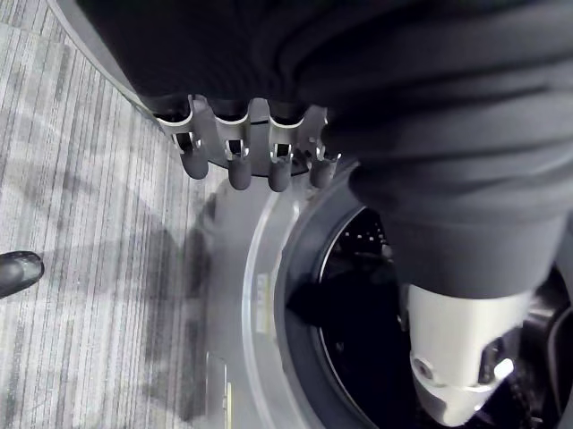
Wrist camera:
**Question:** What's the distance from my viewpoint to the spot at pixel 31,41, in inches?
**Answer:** Roughly 19.8 in.

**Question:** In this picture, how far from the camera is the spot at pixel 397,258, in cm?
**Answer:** Roughly 8.9 cm.

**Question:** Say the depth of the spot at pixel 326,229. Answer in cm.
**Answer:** Roughly 37.6 cm.

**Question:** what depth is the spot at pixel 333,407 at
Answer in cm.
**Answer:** Roughly 32.8 cm.

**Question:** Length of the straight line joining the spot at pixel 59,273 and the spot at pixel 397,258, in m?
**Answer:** Roughly 0.589 m.

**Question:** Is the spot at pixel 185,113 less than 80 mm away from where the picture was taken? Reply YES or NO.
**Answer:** NO.

